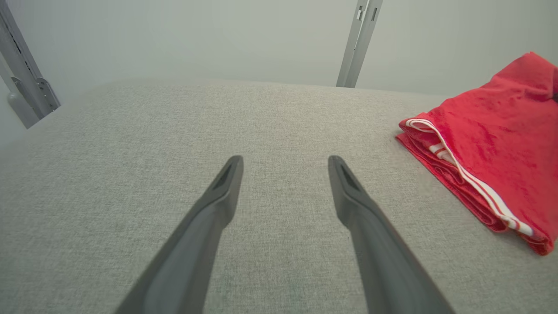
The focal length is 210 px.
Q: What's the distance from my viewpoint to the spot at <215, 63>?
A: 26.3 inches
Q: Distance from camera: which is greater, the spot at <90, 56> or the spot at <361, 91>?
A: the spot at <90, 56>
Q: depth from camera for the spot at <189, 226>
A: 2.7 inches
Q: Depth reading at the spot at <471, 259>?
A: 6.6 inches
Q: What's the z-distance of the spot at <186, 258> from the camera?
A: 2.4 inches
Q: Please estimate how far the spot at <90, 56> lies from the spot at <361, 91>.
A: 30.6 inches
